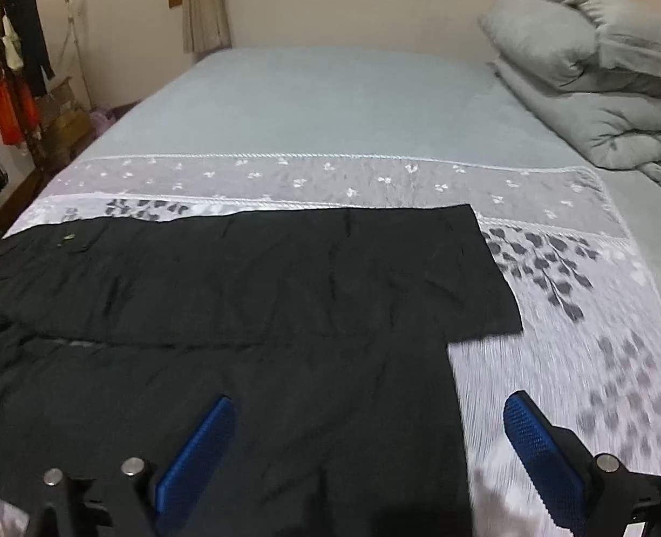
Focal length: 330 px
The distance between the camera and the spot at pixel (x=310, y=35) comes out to one hundred sixty-three centimetres.
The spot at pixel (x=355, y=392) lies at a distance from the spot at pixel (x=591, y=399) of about twenty-four centimetres.
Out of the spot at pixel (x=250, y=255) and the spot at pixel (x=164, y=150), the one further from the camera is the spot at pixel (x=164, y=150).
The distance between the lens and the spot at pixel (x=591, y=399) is twenty-three centimetres.
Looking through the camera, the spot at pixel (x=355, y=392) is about twenty-seven centimetres away.
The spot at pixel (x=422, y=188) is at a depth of forty-nine centimetres.
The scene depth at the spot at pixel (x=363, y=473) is twenty-two centimetres.
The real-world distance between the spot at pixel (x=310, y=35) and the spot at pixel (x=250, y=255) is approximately one hundred eighty-four centimetres.
